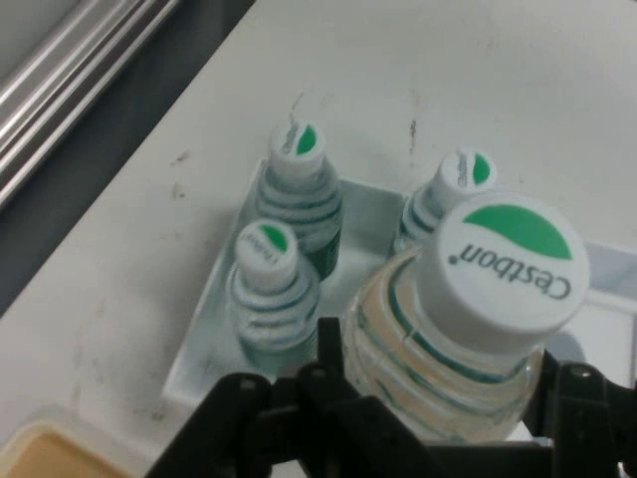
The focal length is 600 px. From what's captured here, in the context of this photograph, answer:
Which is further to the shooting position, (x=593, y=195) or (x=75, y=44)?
(x=75, y=44)

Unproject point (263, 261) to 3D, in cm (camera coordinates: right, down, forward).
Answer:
(-2.8, 1.2, 30.4)

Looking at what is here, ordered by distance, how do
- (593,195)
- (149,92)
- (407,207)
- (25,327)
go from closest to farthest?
(407,207), (25,327), (593,195), (149,92)

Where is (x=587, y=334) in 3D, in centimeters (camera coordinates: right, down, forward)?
(18.0, 6.5, 40.8)

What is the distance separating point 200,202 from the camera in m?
0.529

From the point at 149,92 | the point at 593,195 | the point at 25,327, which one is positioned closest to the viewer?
the point at 25,327

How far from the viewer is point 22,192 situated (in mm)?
586

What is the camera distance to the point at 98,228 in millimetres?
516

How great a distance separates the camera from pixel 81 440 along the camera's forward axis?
0.430 m

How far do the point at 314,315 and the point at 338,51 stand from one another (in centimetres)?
34.2

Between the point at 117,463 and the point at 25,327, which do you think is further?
the point at 25,327

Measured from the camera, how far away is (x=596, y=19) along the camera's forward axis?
2.080ft

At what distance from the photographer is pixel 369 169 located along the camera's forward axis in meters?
0.547

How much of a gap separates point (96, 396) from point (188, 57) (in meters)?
0.405

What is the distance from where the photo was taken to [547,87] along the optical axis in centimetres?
59.3

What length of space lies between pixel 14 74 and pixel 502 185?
0.462 m

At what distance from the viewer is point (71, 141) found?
1.977 feet

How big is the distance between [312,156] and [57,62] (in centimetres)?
36.9

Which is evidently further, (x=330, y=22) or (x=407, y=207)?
(x=330, y=22)

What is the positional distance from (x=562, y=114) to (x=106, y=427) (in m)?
0.484

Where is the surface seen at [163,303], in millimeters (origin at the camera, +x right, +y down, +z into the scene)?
(-125, 52, 486)

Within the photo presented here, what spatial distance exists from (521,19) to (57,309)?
52.8 cm

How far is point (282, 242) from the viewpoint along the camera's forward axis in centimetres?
30.9
